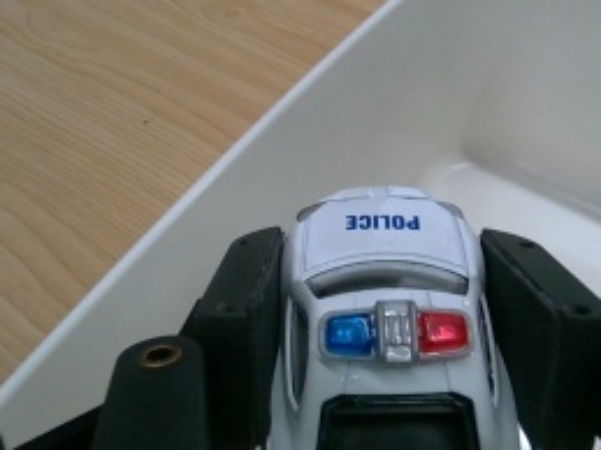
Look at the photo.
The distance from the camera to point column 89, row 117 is 29 cm.
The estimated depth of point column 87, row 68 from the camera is 31 cm.
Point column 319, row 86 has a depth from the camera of 14 cm.
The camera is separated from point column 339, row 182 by 17 cm.
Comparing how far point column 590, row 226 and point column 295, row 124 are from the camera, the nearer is point column 295, row 124.
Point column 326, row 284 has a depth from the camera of 9 cm.
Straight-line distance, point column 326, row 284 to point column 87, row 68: 28 cm.
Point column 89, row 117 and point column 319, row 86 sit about 19 cm from each other.
